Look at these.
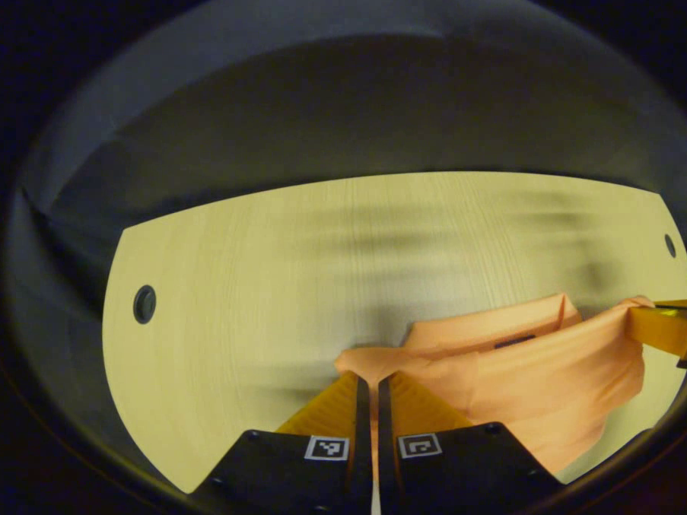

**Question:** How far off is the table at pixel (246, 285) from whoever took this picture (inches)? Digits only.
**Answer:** 10.5

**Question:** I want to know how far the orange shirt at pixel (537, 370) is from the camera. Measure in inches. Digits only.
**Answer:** 5.6

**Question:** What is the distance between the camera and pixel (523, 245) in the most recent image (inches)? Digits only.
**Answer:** 8.9

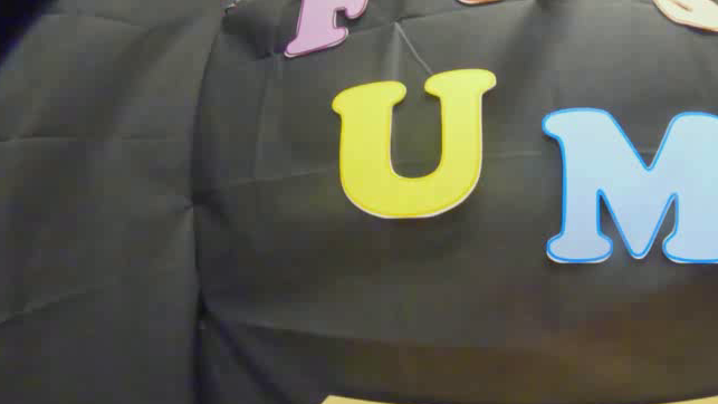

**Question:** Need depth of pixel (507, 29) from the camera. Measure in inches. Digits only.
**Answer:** 32.5

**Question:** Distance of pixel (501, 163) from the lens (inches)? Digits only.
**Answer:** 28.0

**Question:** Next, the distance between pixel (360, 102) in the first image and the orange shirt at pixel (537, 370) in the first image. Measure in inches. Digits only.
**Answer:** 12.8

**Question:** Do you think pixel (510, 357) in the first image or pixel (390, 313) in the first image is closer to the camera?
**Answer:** pixel (510, 357) in the first image

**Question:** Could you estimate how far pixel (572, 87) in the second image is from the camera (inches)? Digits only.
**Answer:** 26.6

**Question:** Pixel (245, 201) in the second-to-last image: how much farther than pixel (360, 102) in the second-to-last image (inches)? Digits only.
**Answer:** 5.8

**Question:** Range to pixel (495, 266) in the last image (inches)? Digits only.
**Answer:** 26.1

